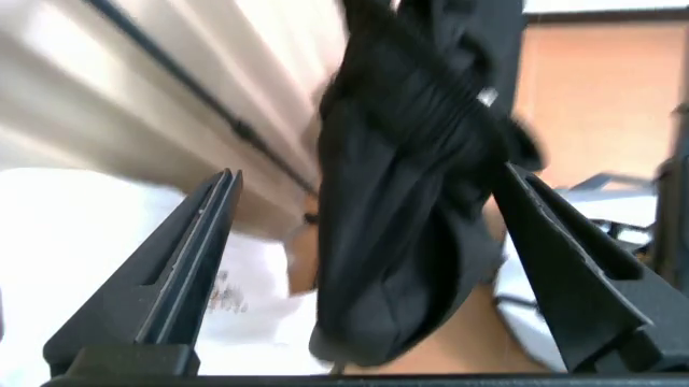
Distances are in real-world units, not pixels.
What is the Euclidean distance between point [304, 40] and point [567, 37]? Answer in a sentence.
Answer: Point [304, 40] and point [567, 37] are 107.2 cm apart.
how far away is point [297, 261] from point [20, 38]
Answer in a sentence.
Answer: Measured in 3D, the distance from point [20, 38] to point [297, 261] is 105.8 cm.
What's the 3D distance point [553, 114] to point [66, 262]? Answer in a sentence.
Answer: Point [66, 262] lies at a distance from point [553, 114] of about 151.5 cm.
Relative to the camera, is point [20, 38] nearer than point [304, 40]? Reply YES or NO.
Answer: YES.
